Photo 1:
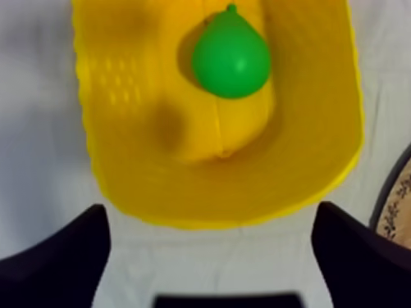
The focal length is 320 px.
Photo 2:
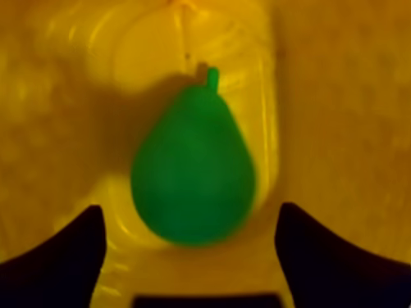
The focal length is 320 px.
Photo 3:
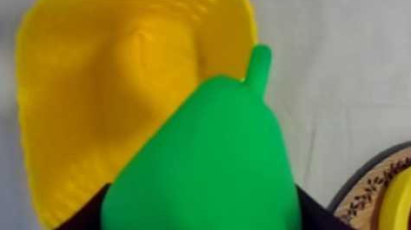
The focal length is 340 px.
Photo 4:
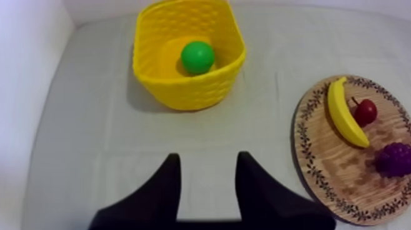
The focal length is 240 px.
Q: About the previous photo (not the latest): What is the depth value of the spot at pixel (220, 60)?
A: That's 30.9 cm.
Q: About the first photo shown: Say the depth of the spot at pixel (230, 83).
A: Depth: 24.0 cm.
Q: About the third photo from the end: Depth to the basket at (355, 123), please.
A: Approximately 15.7 cm.
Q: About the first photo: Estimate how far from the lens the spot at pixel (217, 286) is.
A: 34.8 cm from the camera.
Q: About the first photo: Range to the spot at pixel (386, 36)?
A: Somewhere near 30.2 cm.
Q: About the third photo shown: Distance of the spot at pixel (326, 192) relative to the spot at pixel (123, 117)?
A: Approximately 24.7 cm.
